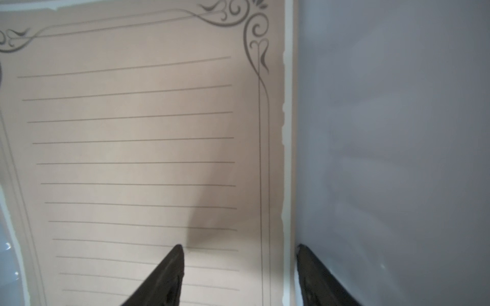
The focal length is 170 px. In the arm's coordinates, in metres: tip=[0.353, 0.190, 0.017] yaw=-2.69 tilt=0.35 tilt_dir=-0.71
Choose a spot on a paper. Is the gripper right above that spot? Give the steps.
Paper: pixel (142, 89)
Spot straight below the gripper: (240, 251)
Error right in the picture ≈ -0.052 m
Error up in the picture ≈ 0.082 m
Picture right, in the arm's axes = (cos(yaw), sin(yaw)) = (cos(-2.69), sin(-2.69)) = (-0.900, -0.436)
Picture up, in the arm's axes = (-sin(yaw), cos(yaw)) = (0.436, -0.900)
Move = error right × picture right + error up × picture up = -0.052 × (-0.900, -0.436) + 0.082 × (0.436, -0.900) = (0.083, -0.051) m
New position = tip + move = (0.353, 0.190) + (0.083, -0.051) = (0.436, 0.139) m
Distance to move = √(0.083² + (-0.051)²) = 0.097 m
Lined up (within 0.02 m)? 0.097 ≥ 0.02, so no
